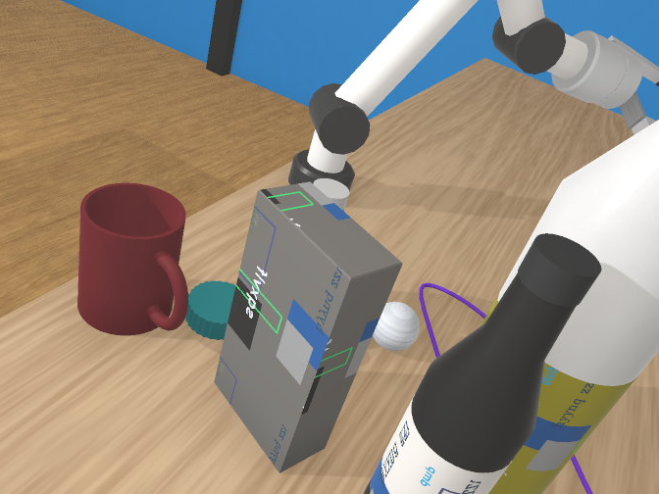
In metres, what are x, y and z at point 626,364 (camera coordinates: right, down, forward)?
(0.153, 0.060, 0.298)

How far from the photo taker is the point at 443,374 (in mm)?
289

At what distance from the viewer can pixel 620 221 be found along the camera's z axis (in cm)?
26.9

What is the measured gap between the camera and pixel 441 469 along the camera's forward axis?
0.29m

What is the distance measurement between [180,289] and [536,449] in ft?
0.82

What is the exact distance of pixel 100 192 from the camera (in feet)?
1.44

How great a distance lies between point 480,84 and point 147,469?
1145 millimetres

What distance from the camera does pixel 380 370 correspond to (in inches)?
19.46

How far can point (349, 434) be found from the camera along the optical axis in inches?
17.03

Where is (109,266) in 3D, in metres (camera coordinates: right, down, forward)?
(-0.154, 0.013, 0.414)

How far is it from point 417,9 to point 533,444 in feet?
1.48

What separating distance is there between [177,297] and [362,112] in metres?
0.32

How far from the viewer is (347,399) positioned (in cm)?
45.9

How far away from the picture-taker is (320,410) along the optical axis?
37.1 cm

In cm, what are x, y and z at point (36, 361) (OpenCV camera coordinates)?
(-20.5, 8.0, 41.4)

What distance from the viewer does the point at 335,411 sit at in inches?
15.28

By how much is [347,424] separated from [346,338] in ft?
0.44

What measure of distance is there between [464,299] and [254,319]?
11.63 inches
